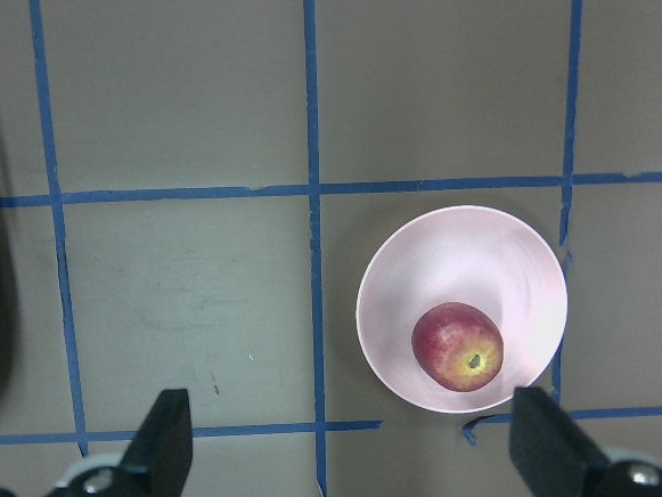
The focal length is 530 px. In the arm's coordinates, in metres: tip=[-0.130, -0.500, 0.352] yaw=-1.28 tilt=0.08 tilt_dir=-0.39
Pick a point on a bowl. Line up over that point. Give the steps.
Bowl: pixel (475, 255)
Going straight down, the gripper lands at: (313, 258)
Error right in the picture: about 0.154 m
Error up in the picture: about 0.000 m
Picture right, in the arm's axes = (cos(yaw), sin(yaw)) = (cos(-1.28), sin(-1.28)) = (0.287, -0.958)
Picture up, in the arm's axes = (-sin(yaw), cos(yaw)) = (0.958, 0.287)
Move = error right * picture right + error up * picture up = 0.154 * (0.287, -0.958) + 0.000 * (0.958, 0.287) = (0.044, -0.148) m
Goal = tip + move = (-0.130, -0.500) + (0.044, -0.148) = (-0.086, -0.648) m
Length of the move = sqrt(0.044^2 + (-0.148)^2) = 0.154 m
Lined up to begin with (within 0.02 m)? 0.154 >= 0.02, so no
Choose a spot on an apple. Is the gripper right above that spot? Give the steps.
Apple: pixel (457, 344)
Going straight down, the gripper lands at: (313, 258)
Error right in the picture: about 0.119 m
Error up in the picture: about -0.067 m
Picture right, in the arm's axes = (cos(yaw), sin(yaw)) = (cos(-1.28), sin(-1.28)) = (0.287, -0.958)
Picture up, in the arm's axes = (-sin(yaw), cos(yaw)) = (0.958, 0.287)
Move = error right * picture right + error up * picture up = 0.119 * (0.287, -0.958) + (-0.067) * (0.958, 0.287) = (-0.030, -0.133) m
Goal = tip + move = (-0.130, -0.500) + (-0.030, -0.133) = (-0.160, -0.633) m
Length of the move = sqrt((-0.030)^2 + (-0.133)^2) = 0.136 m
Lined up (within 0.02 m)? 0.136 >= 0.02, so no
